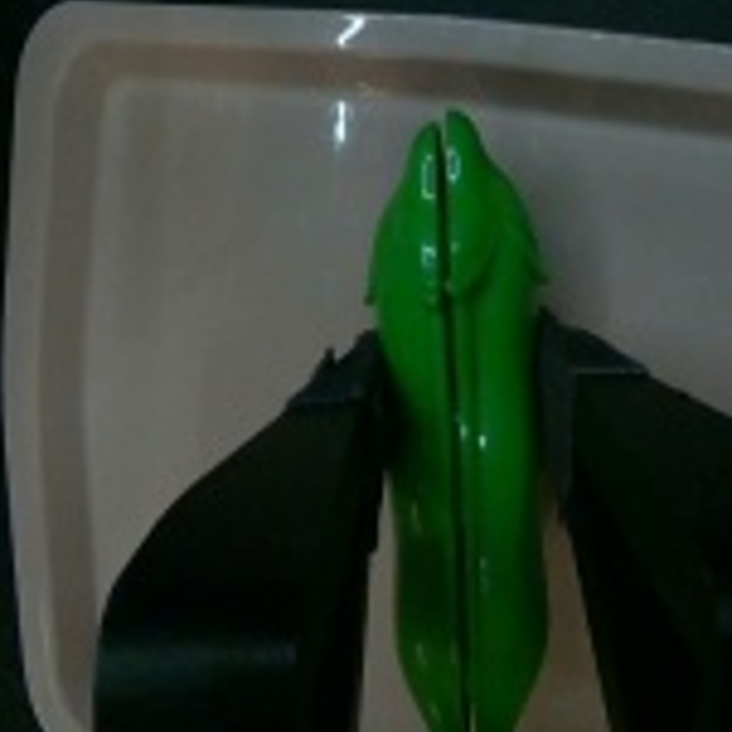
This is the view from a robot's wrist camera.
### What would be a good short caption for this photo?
Green object between gripper fingers

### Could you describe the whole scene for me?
Two dark gripper fingers reach in from the lower edge on either side of a shiny, bright green object split lengthwise by a dark seam. Behind it is a pale, slightly pinkish tray or plate with a raised rim and rounded corners. The lighting is dim, and the surface around the tray is very dark.

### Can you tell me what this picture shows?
A glossy green object with a seam down its middle sits between two black gripper fingers, above a pale tray with rounded corners.

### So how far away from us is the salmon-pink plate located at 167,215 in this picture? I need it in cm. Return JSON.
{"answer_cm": 19.4}

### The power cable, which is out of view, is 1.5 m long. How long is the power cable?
The power cable is 1.5 m long.

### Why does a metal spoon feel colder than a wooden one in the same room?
Metal conducts heat away from your hand faster than wood does.

